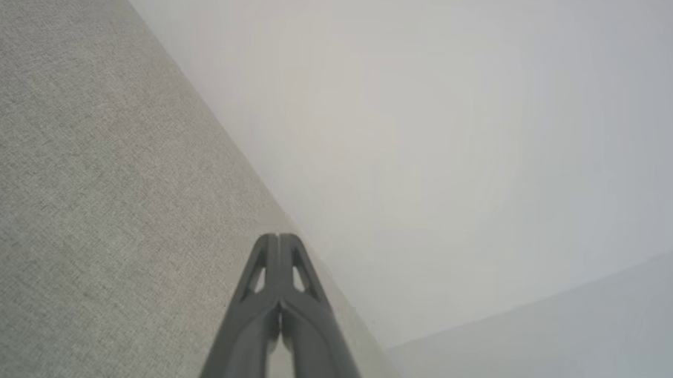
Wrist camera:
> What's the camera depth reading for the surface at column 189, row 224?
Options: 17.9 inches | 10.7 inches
10.7 inches
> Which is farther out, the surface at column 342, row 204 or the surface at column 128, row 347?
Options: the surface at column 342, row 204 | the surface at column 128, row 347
the surface at column 342, row 204
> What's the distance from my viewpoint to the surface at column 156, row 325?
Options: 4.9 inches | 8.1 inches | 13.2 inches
8.1 inches
